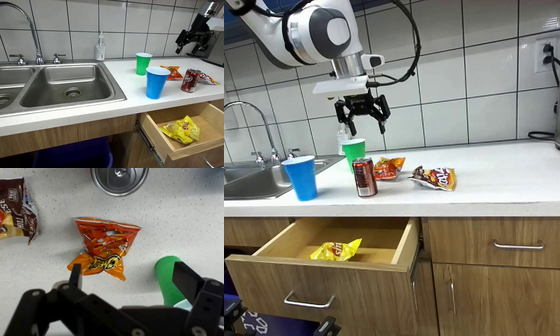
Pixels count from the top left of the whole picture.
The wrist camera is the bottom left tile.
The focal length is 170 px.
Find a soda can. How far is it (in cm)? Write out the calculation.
Pixel: (119, 179)
Edge pixels: (94, 182), (143, 182)
Size in the image = 143 - 94 = 49 px
True size: about 4.9 cm
Depth = focal length * true size / size in the image = 170 * 4.9 / 49 = 17.0 cm
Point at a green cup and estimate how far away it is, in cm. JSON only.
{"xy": [167, 280], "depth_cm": 32.1}
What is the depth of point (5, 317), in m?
0.477
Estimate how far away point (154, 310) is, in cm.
8.9
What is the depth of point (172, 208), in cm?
29.8
